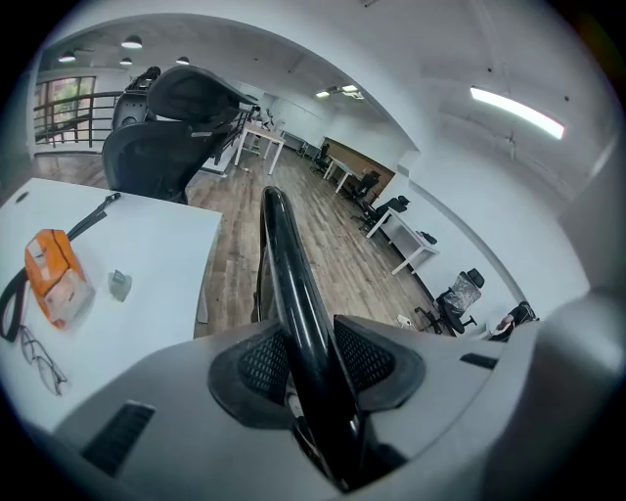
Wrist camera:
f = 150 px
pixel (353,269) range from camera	6.2 feet
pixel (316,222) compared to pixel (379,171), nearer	Pixel (316,222)
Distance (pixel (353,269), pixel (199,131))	6.3 feet
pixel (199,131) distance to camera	1.0 feet
